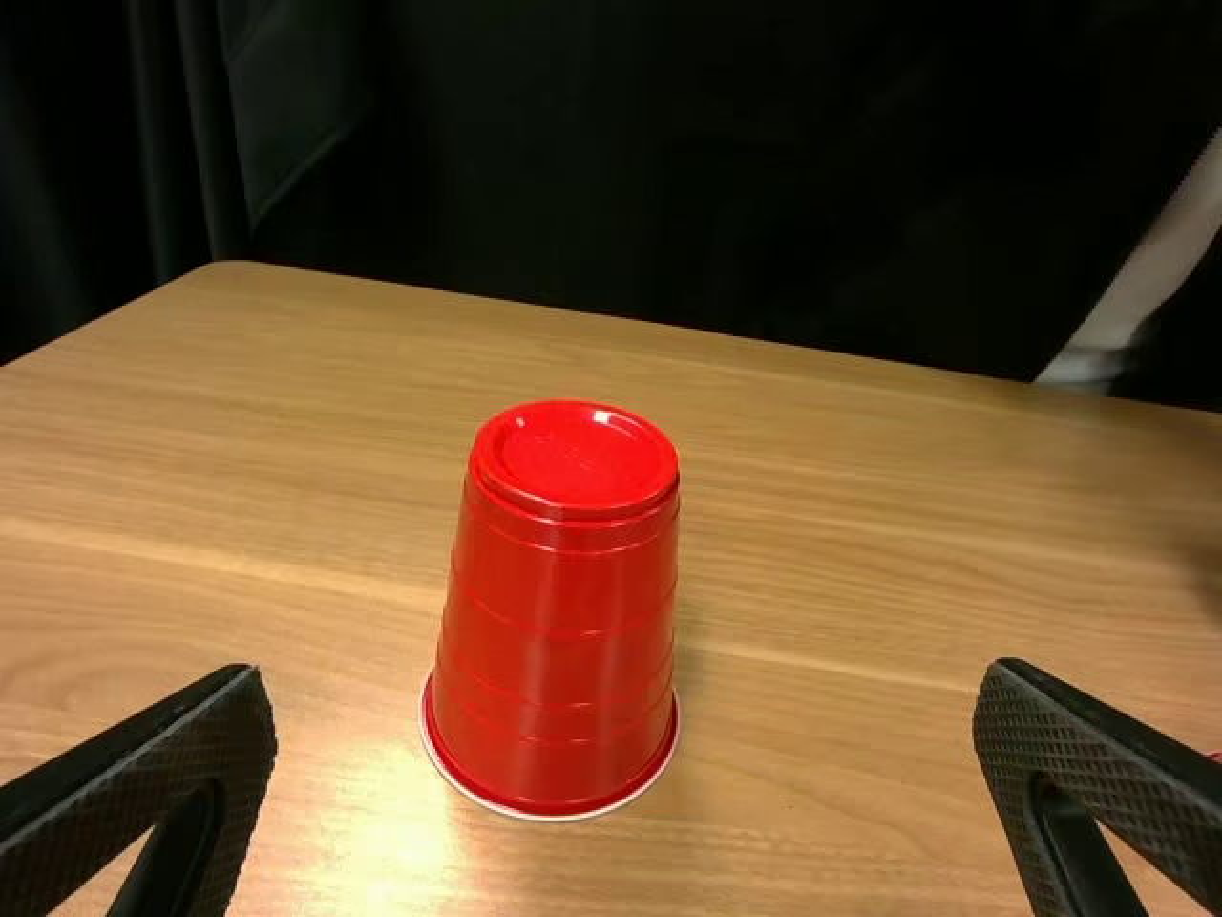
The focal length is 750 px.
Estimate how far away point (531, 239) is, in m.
0.666
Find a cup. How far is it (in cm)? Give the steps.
Pixel: (548, 707)
Edge pixels: (548, 818), (551, 402)
Size in the image = √((551 − 548)² + (818 − 402)²) = 416 px
True size ≈ 13.6 cm
Depth = focal length × true size ÷ size in the image = 750 × 13.6 ÷ 416 = 24.5 cm
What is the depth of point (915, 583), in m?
0.370
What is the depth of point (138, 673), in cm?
27.1
